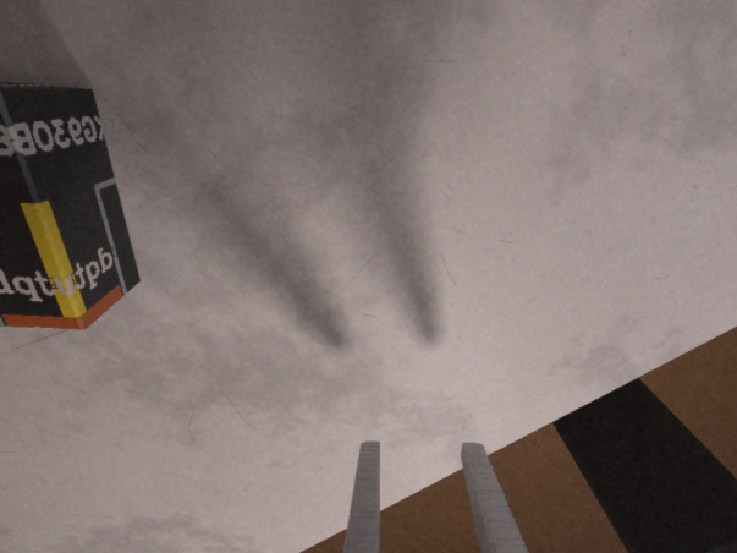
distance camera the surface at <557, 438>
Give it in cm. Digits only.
123.1
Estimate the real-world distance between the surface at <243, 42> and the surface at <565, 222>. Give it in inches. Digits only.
4.6
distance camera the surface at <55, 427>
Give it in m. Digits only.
0.165
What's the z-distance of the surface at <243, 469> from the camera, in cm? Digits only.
18.3
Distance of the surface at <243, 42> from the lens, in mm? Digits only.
99
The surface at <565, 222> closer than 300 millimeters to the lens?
yes
